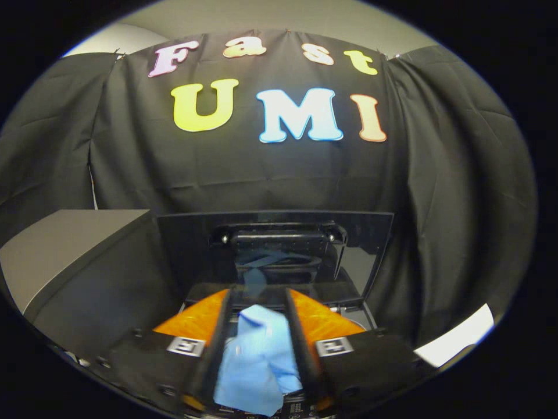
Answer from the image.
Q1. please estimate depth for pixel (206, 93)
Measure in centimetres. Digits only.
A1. 66.6

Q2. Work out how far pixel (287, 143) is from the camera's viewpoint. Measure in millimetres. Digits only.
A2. 741

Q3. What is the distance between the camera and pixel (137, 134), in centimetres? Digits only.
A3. 63.8

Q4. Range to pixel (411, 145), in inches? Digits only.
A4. 27.3

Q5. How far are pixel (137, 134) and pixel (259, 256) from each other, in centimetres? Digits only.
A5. 86.7

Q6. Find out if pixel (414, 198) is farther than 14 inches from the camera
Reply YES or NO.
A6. YES

